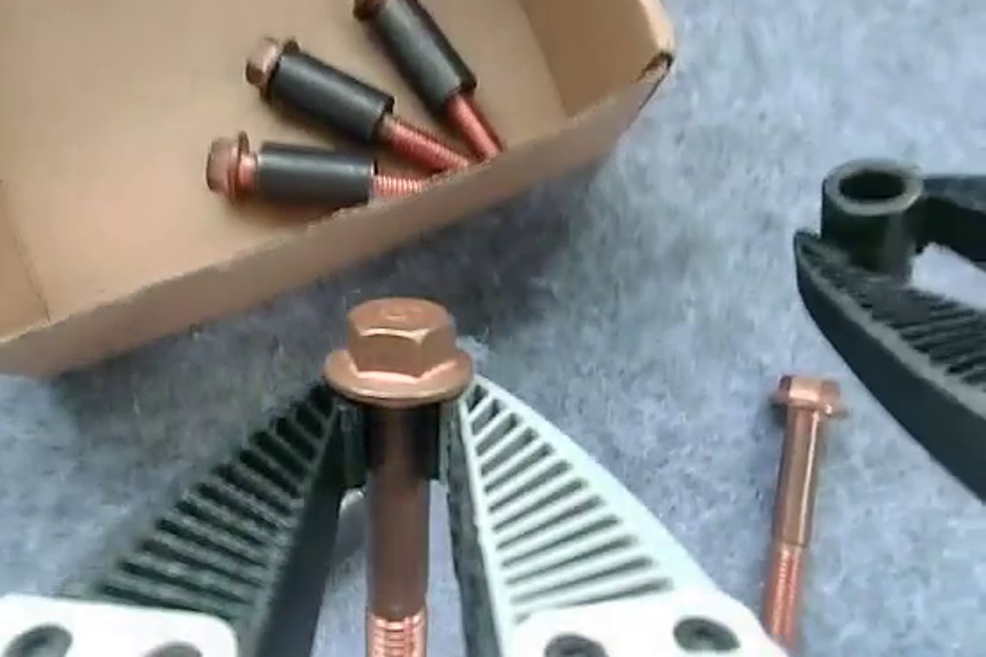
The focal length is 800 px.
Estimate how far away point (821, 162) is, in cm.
25.9
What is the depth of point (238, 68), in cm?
26.3
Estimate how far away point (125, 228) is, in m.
0.247
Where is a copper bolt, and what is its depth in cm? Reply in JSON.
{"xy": [397, 407], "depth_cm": 11.4}
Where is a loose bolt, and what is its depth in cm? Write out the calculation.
Location: (795, 498)
Opposite edges: (795, 649), (811, 377)
Apparent size = √((811 - 795)² + (649 - 377)²) = 272 px
True size ≈ 7.4 cm
Depth = focal length × true size / apparent size = 800 × 7.4 / 272 = 21.8 cm
